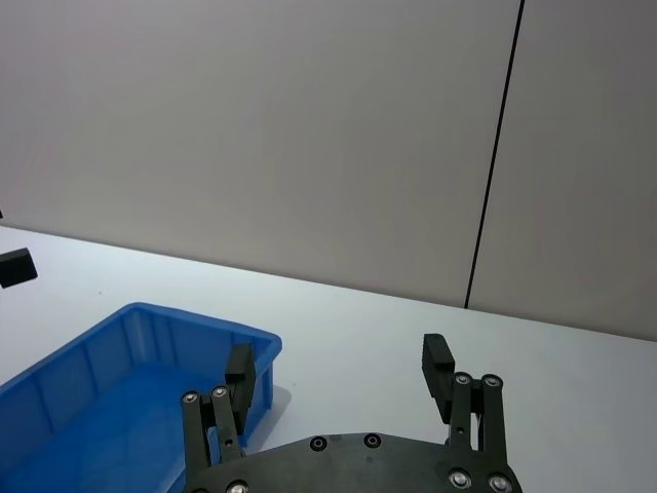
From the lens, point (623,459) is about 13.6 in away.
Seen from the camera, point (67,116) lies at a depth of 25.6 in.
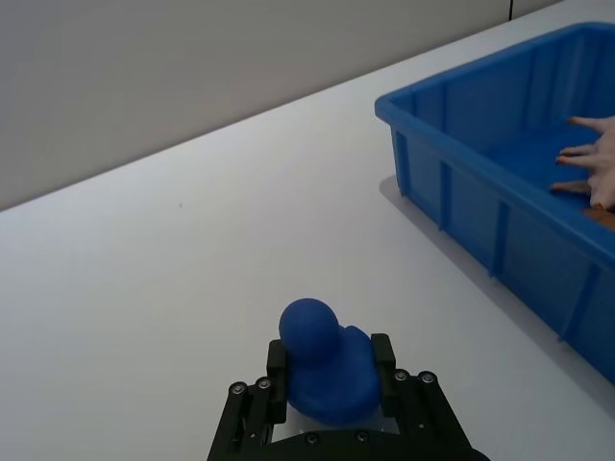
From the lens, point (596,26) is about 10.0 in away.
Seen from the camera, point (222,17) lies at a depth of 15.1 in.
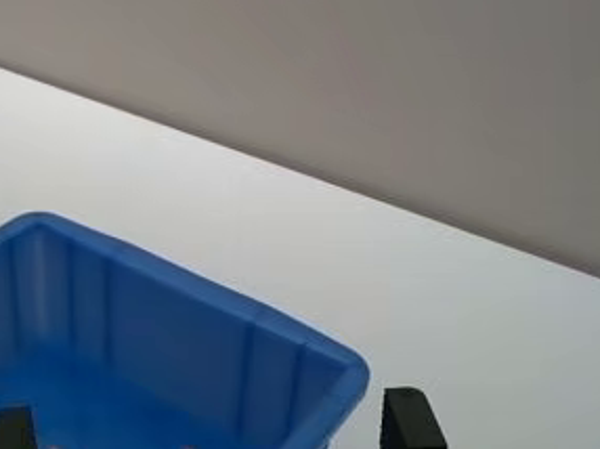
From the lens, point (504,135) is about 20.6 in away.
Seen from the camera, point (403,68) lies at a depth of 20.9 in.
